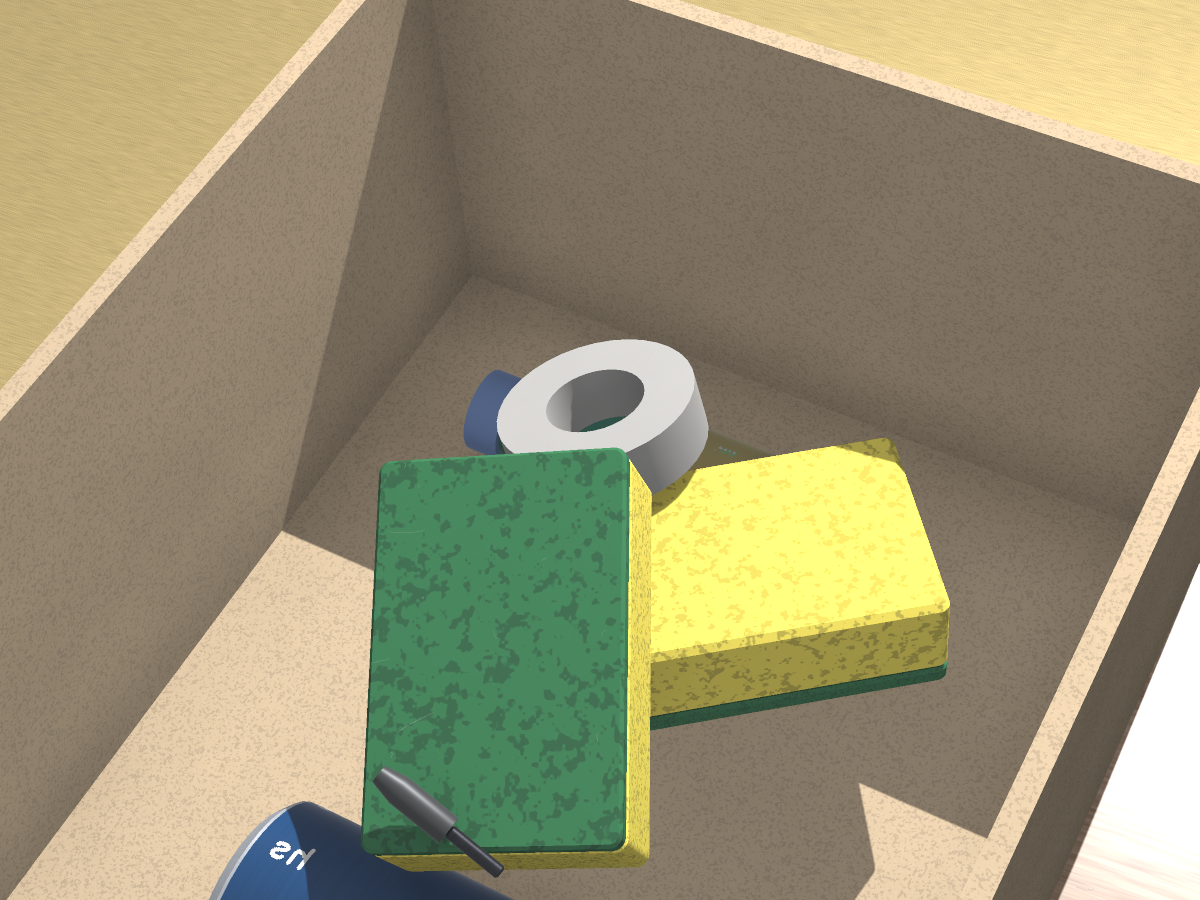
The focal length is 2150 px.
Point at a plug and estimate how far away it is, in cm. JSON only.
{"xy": [431, 816], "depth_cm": 57.3}
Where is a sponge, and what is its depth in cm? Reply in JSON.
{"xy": [513, 659], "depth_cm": 59.2}
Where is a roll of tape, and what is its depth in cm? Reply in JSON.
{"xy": [610, 391], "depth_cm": 69.2}
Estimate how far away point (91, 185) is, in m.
1.92
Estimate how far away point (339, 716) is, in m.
0.72
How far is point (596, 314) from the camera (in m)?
0.81
